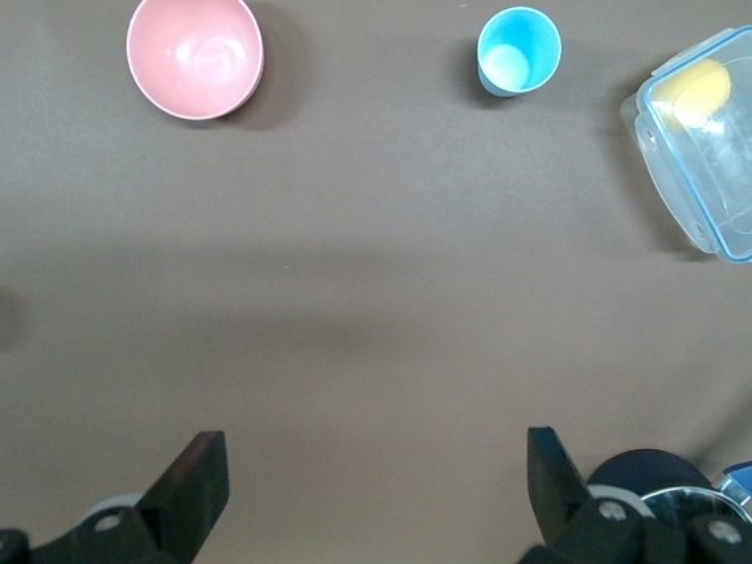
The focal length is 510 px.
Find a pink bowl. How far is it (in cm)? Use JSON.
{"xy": [193, 35], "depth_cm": 53.4}
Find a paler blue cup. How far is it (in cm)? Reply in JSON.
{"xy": [520, 42], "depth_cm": 53.3}
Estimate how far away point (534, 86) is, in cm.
48.6
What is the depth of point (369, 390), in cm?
59.3
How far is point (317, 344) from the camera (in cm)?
58.8
